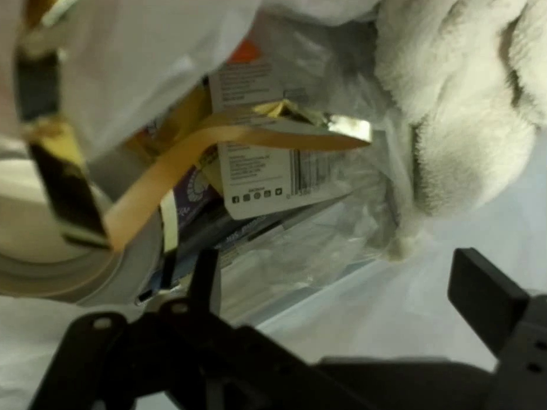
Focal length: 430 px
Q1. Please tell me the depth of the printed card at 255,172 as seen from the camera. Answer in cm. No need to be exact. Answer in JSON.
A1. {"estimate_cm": 18}

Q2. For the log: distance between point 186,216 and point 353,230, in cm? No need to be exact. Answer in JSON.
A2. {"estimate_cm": 8}

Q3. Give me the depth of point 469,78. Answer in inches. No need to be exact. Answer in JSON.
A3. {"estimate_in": 7}

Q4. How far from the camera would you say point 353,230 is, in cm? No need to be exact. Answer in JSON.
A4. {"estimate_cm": 21}

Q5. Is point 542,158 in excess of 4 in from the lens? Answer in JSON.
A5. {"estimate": true}

